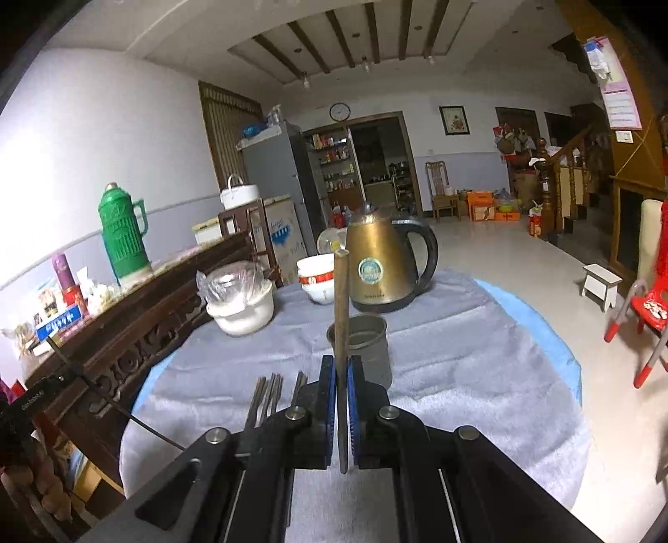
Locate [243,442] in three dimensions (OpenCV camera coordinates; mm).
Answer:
(-30, 47, 68)

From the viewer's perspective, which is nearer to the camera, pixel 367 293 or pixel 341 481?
pixel 341 481

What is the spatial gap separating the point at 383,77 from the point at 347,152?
169.0 cm

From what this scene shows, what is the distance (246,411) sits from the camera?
0.365 m

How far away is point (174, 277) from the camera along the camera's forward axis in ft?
2.130

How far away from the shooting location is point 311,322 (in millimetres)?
591

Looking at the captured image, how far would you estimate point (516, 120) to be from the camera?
3.125 meters

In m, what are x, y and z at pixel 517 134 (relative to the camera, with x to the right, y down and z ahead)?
(3.401, -3.039, 3.249)

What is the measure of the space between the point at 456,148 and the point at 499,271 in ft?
10.183

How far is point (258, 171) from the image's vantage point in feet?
9.025

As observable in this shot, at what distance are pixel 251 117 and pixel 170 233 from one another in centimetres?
253.0

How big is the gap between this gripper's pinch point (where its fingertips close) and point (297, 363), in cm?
35.1

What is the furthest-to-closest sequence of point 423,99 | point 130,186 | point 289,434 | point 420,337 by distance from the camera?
point 423,99 → point 130,186 → point 420,337 → point 289,434

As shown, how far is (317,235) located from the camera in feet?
10.428

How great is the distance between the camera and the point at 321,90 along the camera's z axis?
11.651 feet

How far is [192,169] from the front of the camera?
191.3 cm

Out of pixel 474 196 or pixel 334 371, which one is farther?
pixel 474 196

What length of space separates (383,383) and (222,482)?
1.037 ft

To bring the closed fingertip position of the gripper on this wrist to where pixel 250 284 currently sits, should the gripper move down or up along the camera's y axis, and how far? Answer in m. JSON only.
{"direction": "up", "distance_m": 0.060}

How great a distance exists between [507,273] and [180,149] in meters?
3.077

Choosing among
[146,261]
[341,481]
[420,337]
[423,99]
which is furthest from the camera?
[423,99]

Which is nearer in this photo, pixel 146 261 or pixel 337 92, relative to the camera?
pixel 146 261

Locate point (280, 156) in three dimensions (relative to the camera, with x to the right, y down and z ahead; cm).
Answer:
(-66.7, -161.0, 263.3)

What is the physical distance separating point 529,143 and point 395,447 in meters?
5.682

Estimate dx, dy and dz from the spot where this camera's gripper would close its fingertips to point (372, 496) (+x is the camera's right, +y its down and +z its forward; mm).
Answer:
(36, 179, 80)

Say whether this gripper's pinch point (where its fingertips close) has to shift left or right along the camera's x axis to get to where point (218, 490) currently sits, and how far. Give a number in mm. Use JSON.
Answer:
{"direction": "left", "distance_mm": 33}

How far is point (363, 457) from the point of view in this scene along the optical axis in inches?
2.61
